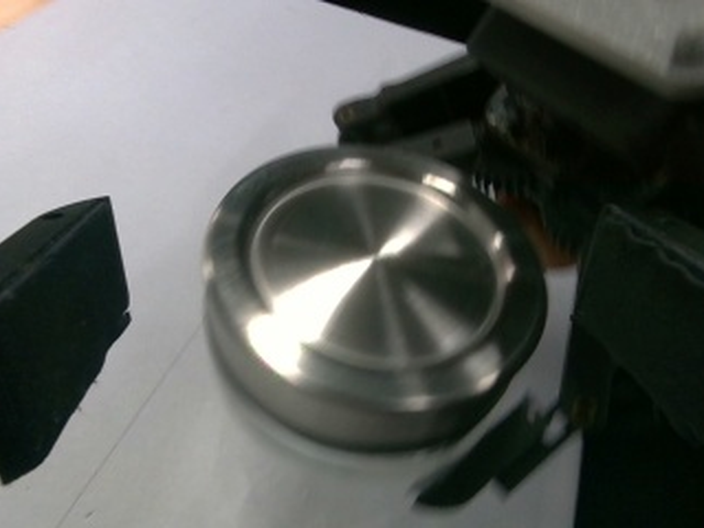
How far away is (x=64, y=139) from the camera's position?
31.8 cm

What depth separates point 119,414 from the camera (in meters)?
0.218

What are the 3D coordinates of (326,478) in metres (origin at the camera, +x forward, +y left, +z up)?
(0.216, 0.012, -0.097)

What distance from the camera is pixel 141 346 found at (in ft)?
0.785

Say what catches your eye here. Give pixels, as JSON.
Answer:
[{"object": "shiny brushed-metal lid", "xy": [375, 273]}]

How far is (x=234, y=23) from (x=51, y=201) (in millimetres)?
242

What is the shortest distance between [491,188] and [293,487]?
0.155 metres

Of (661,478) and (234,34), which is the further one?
(234,34)

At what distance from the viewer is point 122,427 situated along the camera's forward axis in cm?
21.5

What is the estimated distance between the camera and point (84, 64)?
36.8 centimetres

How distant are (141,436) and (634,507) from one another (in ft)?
0.741

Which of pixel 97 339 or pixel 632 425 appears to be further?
pixel 632 425

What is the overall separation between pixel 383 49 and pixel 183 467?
0.375 meters

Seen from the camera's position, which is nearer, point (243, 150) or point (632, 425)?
point (632, 425)

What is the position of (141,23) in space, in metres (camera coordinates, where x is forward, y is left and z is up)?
(0.410, 0.186, 0.213)

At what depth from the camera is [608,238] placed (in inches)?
3.09

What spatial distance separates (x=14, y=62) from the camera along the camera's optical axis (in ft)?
1.177

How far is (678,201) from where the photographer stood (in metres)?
0.122
